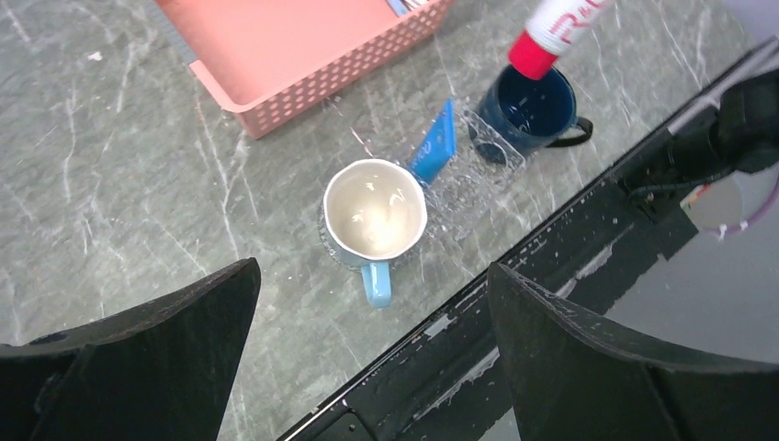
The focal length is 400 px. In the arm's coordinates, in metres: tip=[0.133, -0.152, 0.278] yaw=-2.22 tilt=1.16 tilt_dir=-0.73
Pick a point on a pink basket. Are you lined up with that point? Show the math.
Pink basket: pixel (282, 50)
Where the gripper would land if it went straight down: (331, 306)
Gap right in the image ~ -0.070 m
Gap up in the image ~ 0.284 m
Image right, in the arm's axes = (cos(yaw), sin(yaw)) = (cos(-2.22), sin(-2.22)) = (-0.605, -0.797)
Image up, in the arm's axes = (-sin(yaw), cos(yaw)) = (0.797, -0.605)
Move = gap right * image right + gap up * image up = -0.070 * (-0.605, -0.797) + 0.284 * (0.797, -0.605) = (0.269, -0.116) m
Target = tip + move = (0.133, -0.152) + (0.269, -0.116) = (0.402, -0.268) m
Distance to move = sqrt(0.269**2 + (-0.116)**2) = 0.293 m
Lined up (within 0.02 m)? 0.293 >= 0.02, so no
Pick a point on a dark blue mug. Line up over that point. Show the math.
Dark blue mug: pixel (525, 107)
Where the gripper would land if it went straight down: (331, 306)
Gap right in the image ~ 0.211 m
Gap up in the image ~ 0.228 m
Image right, in the arm's axes = (cos(yaw), sin(yaw)) = (cos(-2.22), sin(-2.22)) = (-0.605, -0.797)
Image up, in the arm's axes = (-sin(yaw), cos(yaw)) = (0.797, -0.605)
Move = gap right * image right + gap up * image up = 0.211 * (-0.605, -0.797) + 0.228 * (0.797, -0.605) = (0.054, -0.306) m
Target = tip + move = (0.133, -0.152) + (0.054, -0.306) = (0.187, -0.458) m
Distance to move = sqrt(0.054**2 + (-0.306)**2) = 0.311 m
Already lined up (within 0.02 m)? 0.311 >= 0.02, so no
